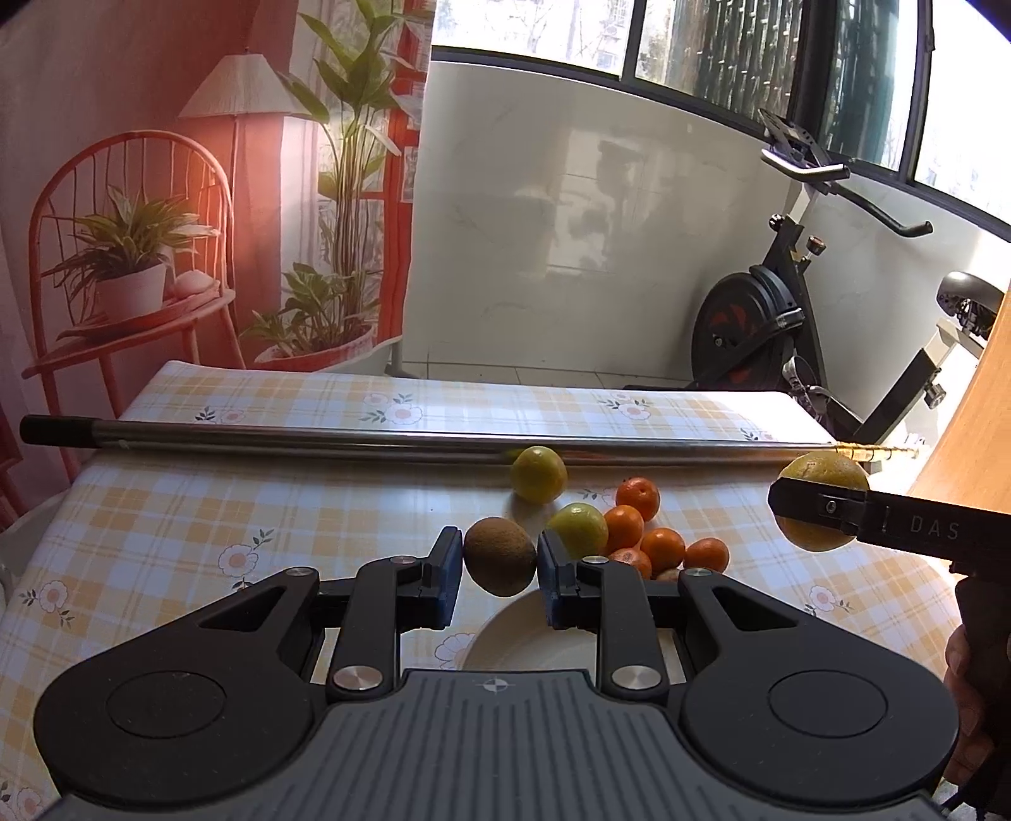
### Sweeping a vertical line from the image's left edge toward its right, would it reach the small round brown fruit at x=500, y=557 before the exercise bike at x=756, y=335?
Yes.

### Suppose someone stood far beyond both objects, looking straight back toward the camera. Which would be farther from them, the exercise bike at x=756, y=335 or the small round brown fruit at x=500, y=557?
The small round brown fruit.

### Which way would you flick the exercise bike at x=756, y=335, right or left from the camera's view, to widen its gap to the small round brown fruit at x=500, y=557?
Right.

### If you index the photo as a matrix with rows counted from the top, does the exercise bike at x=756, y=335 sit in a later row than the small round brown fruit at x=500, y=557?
No.

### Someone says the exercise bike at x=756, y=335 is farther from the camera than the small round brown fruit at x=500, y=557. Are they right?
Yes.

